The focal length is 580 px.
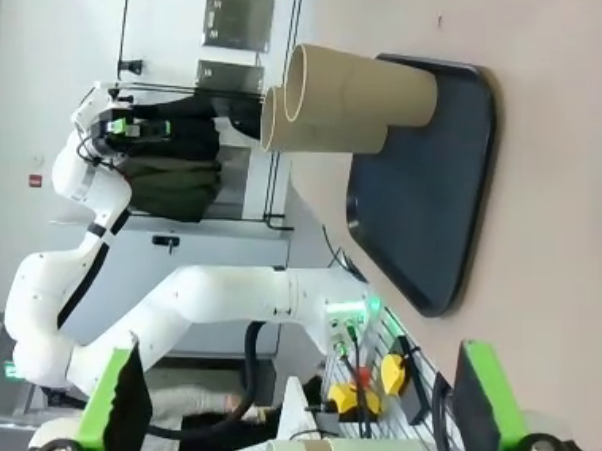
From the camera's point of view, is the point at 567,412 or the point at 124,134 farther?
the point at 124,134

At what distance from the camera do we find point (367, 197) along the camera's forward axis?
80.7 centimetres

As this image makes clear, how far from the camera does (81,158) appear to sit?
1117 millimetres

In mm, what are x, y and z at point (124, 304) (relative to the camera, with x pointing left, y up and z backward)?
(1371, -622, -4327)

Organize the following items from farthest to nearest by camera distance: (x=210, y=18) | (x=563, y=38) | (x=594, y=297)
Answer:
(x=210, y=18), (x=563, y=38), (x=594, y=297)

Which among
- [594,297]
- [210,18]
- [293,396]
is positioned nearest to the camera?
[594,297]

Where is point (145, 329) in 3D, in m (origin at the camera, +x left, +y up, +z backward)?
(0.283, -0.192, -1.017)

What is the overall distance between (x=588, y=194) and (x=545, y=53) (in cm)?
13.0

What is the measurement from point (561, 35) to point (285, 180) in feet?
13.744

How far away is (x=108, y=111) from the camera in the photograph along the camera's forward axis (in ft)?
3.382

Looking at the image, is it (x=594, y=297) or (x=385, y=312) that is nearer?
(x=594, y=297)

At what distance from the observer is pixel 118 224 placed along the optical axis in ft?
4.079

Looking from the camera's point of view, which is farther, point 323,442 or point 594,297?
point 323,442

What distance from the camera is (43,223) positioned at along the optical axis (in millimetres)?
4232

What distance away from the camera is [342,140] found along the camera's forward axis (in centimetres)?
73.6

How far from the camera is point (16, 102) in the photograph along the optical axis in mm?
3942

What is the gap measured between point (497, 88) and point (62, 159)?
3.055ft

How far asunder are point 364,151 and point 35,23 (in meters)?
3.939

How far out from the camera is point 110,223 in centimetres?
119.8

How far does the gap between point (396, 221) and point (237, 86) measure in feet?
12.320

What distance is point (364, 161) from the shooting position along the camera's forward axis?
0.819 metres

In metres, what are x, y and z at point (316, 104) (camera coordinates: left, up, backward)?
(-0.017, 0.124, -0.578)

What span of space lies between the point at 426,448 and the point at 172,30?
151.03 inches
